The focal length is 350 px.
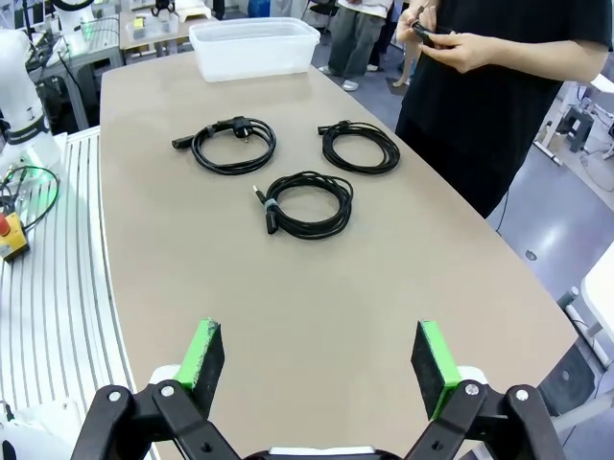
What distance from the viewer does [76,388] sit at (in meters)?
0.44

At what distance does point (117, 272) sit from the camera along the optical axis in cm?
43.1

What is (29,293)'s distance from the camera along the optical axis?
530 millimetres

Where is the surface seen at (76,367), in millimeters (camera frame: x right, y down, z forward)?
(-390, 216, 462)

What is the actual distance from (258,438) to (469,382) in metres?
0.30

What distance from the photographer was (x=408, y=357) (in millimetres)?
394

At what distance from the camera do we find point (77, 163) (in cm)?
79.1

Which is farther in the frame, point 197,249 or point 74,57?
point 74,57

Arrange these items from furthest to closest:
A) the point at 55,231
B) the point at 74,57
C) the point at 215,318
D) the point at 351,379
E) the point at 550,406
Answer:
the point at 74,57 > the point at 550,406 > the point at 55,231 > the point at 215,318 > the point at 351,379

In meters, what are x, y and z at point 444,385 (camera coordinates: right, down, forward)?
(0.042, 0.045, 0.095)

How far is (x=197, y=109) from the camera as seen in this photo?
717 millimetres

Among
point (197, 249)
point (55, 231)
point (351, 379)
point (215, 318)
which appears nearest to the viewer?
point (351, 379)

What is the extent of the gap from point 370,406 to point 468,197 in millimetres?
578

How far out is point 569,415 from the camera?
2.092ft

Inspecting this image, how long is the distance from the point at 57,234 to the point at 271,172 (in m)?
0.51

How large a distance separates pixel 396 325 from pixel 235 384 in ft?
0.69

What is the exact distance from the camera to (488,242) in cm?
53.5

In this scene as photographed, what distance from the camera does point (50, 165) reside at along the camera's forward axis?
74.6 cm

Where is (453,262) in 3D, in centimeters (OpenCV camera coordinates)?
(22.1, 3.5, 50.0)

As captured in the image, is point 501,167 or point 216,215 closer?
point 216,215

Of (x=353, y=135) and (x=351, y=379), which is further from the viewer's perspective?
(x=353, y=135)

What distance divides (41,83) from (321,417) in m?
2.57

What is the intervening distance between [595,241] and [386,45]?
268.2cm
